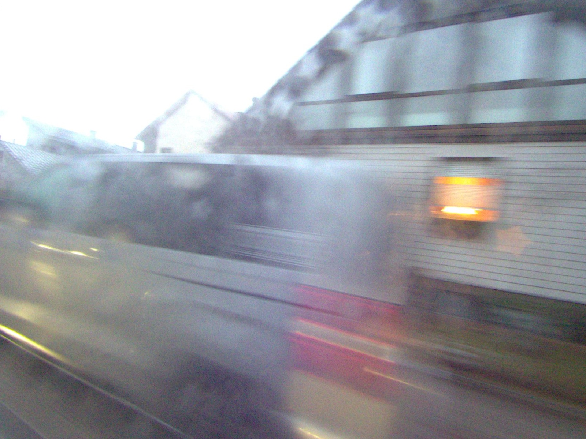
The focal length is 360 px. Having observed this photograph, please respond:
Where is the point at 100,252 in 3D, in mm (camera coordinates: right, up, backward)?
(-1287, -216, -2359)

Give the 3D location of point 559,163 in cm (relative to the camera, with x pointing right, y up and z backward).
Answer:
(464, 93, -649)

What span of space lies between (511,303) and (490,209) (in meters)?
2.24

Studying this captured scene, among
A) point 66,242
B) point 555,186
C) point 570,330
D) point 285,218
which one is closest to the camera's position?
point 285,218

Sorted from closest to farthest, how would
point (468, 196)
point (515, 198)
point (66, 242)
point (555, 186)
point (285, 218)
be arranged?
point (285, 218)
point (66, 242)
point (555, 186)
point (515, 198)
point (468, 196)

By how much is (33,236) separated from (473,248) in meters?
6.93

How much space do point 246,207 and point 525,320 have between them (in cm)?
481

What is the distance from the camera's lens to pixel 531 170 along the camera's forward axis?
21.7ft

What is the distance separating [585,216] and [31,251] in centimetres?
781

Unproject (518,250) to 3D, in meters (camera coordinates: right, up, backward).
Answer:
(4.05, -0.55, -6.65)

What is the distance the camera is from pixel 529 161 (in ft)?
22.0

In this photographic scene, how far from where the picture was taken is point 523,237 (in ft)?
21.8

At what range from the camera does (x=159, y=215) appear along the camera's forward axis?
85.2 inches

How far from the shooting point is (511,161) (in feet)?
22.5

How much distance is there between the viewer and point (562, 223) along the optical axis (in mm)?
6383

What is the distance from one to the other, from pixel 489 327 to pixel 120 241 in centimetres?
672

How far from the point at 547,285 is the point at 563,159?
212 centimetres

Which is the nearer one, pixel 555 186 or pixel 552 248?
pixel 555 186

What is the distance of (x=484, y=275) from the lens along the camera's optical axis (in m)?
6.88

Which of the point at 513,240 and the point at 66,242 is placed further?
the point at 513,240

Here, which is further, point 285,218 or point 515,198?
point 515,198

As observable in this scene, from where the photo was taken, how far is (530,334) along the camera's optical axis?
4.99 metres

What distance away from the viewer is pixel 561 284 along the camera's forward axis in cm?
629
